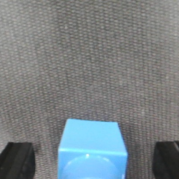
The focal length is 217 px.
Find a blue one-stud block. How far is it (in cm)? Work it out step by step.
Pixel: (90, 167)
Opposite edges: (57, 165), (126, 167)
Apparent span = √((126 - 57)² + (167 - 165)²) = 69 px
True span ≈ 3.1 cm
Depth = focal length × true span / apparent span = 217 × 3.1 / 69 = 9.7 cm
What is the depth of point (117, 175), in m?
0.09
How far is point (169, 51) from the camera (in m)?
0.12
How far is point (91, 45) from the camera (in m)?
0.12
